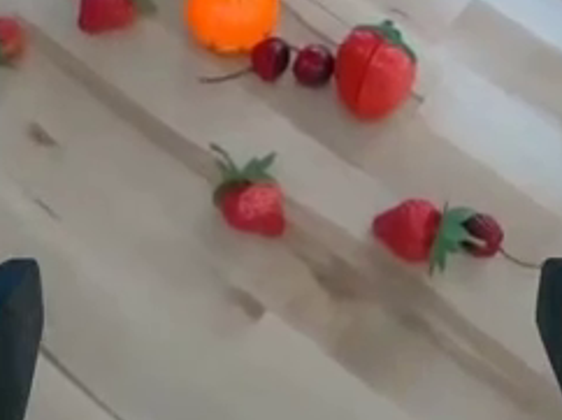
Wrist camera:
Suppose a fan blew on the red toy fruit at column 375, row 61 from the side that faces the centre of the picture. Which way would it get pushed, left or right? right
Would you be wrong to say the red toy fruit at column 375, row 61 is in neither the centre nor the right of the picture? yes
